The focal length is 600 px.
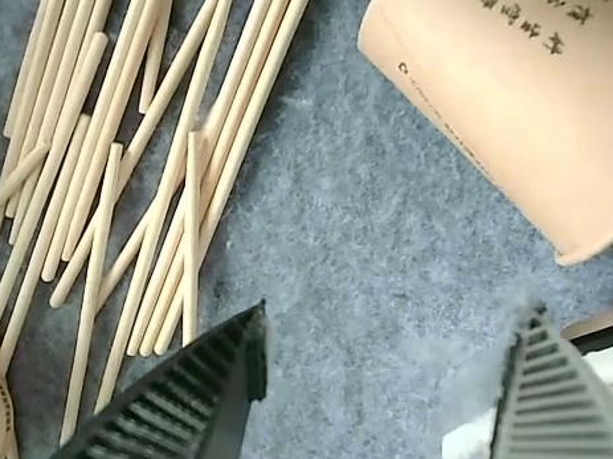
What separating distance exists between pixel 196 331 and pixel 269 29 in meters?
0.123

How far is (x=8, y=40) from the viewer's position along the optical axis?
0.240 meters

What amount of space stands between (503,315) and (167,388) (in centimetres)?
15.0

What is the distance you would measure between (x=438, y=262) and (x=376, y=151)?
0.047 meters

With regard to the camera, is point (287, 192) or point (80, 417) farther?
point (80, 417)

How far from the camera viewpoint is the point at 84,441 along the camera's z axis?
3.52 inches

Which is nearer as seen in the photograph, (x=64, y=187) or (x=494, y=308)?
(x=494, y=308)

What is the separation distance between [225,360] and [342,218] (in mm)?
119

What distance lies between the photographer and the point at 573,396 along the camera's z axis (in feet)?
0.317

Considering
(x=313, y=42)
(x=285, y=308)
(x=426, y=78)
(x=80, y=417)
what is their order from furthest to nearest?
(x=80, y=417)
(x=285, y=308)
(x=313, y=42)
(x=426, y=78)

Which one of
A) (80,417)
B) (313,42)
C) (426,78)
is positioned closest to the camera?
(426,78)

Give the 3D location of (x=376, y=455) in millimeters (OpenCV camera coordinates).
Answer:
(28, 91, 242)

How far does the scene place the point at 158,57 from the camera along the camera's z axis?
225 mm

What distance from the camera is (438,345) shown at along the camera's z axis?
0.226 m

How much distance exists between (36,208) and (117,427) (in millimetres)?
177

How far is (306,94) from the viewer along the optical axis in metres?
0.218

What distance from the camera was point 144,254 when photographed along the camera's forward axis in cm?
23.8

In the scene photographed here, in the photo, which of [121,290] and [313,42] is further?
[121,290]

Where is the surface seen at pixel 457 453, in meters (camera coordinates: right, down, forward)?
(0.058, 0.086, 0.234)

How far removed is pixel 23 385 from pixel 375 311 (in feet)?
0.557

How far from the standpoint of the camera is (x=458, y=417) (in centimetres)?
23.0

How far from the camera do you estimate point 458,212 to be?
0.709 feet

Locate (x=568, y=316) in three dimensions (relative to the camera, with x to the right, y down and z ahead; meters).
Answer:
(0.092, 0.031, 0.214)
